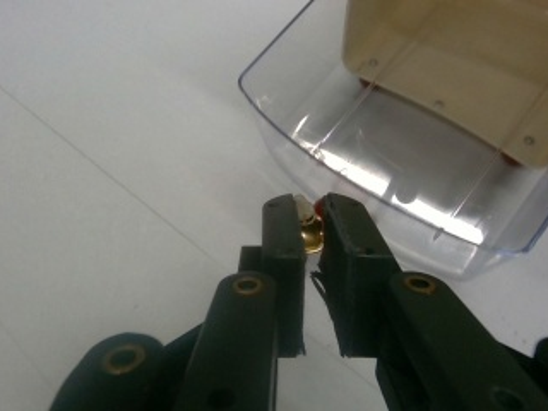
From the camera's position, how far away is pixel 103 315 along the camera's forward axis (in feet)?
0.606

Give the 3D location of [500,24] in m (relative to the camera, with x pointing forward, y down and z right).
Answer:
(0.214, -0.105, 0.132)

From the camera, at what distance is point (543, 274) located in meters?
0.172

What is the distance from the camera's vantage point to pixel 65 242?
0.206m

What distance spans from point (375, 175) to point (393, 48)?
79mm

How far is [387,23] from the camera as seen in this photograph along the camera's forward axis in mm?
222

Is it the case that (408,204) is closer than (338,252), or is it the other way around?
(338,252)

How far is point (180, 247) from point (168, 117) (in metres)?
0.091

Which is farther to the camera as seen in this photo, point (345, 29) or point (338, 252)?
point (345, 29)

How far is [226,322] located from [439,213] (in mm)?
159

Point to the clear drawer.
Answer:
[394,172]

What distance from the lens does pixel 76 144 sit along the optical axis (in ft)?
0.778

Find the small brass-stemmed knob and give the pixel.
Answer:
(310,237)

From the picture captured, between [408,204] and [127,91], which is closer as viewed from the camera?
[408,204]

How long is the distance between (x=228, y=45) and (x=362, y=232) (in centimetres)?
22.0

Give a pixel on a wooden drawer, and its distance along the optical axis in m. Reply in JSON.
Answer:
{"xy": [497, 77], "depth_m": 0.202}

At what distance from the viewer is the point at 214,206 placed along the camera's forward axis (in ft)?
0.677

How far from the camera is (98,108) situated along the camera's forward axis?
0.250m

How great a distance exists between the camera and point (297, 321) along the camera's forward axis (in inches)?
3.13

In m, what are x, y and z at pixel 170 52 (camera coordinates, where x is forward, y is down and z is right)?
(0.267, -0.110, -0.074)
